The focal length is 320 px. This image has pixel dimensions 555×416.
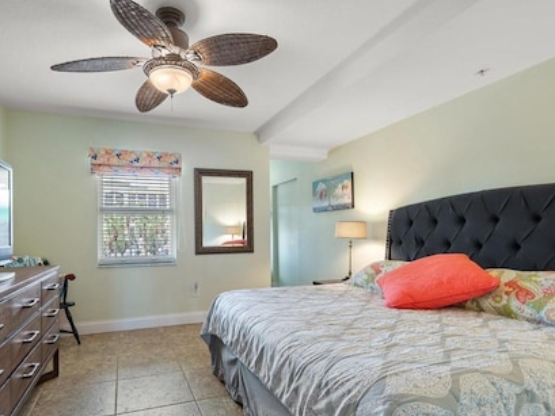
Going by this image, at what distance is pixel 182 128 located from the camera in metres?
3.56

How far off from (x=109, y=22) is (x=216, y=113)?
1.52 metres

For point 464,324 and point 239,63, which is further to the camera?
point 239,63

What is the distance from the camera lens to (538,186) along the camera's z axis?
7.22 feet

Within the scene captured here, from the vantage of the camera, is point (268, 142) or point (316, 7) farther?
point (268, 142)

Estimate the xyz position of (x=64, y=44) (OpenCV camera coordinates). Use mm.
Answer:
(-1375, -1044, 1969)

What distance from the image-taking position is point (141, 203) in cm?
334

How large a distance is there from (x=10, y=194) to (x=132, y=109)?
1.47m

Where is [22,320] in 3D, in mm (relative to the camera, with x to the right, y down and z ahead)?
(-1275, 559, 1402)

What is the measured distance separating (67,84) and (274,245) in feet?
13.3

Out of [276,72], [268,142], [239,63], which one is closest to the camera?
[239,63]

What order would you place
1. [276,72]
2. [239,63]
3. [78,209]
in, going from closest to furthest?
[239,63] → [276,72] → [78,209]

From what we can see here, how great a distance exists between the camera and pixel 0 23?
68.6 inches

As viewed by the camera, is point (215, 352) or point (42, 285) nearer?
point (42, 285)

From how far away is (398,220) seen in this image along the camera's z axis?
3.08 meters

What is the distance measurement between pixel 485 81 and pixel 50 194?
12.4 feet

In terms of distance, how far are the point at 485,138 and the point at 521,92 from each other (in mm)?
332

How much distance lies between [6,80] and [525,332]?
3.59 metres

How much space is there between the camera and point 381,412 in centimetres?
83

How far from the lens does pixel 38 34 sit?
6.09ft

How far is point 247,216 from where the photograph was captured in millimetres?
3897

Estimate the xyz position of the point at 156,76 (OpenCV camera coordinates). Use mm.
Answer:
(-696, -733, 1790)

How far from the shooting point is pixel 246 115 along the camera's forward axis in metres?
3.41
